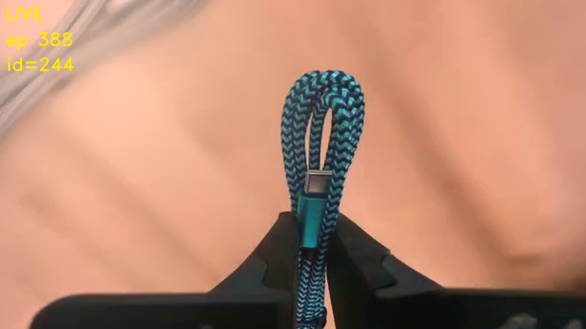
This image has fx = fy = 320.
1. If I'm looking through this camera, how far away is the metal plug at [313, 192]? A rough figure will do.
89 mm or so.
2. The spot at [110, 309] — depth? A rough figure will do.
Roughly 34 mm from the viewpoint.
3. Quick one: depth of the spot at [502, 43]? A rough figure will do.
About 156 mm.
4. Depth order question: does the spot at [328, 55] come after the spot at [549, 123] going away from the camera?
Nope
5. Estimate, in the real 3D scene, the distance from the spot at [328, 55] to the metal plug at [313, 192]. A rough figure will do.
About 84 mm.
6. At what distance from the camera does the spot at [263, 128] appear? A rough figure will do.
158 mm or so.
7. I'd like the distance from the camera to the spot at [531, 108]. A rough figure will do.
About 168 mm.
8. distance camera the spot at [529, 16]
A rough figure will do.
Somewhere near 152 mm.
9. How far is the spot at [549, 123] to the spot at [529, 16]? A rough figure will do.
approx 57 mm
